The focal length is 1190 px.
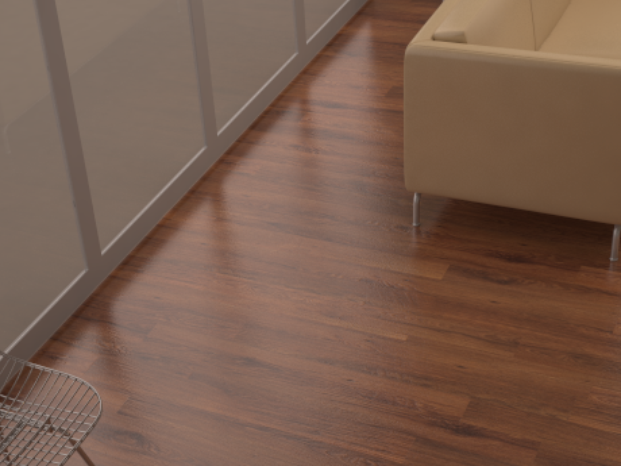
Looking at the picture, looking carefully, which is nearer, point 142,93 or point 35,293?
point 35,293

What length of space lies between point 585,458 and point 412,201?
1614mm

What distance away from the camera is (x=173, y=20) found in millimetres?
4895

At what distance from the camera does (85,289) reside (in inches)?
181

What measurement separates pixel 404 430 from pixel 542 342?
0.67m

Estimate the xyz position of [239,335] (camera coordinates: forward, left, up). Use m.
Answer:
(4.39, 0.26, -0.38)

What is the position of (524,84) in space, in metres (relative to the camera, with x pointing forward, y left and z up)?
(4.42, -0.76, 0.53)

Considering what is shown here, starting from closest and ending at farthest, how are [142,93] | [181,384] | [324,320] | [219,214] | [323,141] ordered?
[181,384] → [324,320] → [142,93] → [219,214] → [323,141]

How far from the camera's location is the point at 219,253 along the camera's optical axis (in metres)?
4.86

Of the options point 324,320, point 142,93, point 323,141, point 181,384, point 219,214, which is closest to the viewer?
point 181,384

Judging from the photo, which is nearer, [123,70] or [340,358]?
[340,358]

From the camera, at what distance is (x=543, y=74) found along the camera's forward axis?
4.37 m

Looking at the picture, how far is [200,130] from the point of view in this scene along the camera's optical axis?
529 centimetres

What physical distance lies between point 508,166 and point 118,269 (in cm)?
159

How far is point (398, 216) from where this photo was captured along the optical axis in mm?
5018

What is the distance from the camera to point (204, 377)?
13.8 feet

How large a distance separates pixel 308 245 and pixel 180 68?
0.93m

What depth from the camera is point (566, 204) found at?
4612 mm

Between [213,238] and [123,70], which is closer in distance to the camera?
[123,70]

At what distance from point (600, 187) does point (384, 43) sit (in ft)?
7.26

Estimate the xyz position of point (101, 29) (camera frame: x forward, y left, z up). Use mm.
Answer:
(4403, 776, 759)

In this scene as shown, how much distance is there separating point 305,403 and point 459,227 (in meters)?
1.22

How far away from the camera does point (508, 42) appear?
15.9 ft
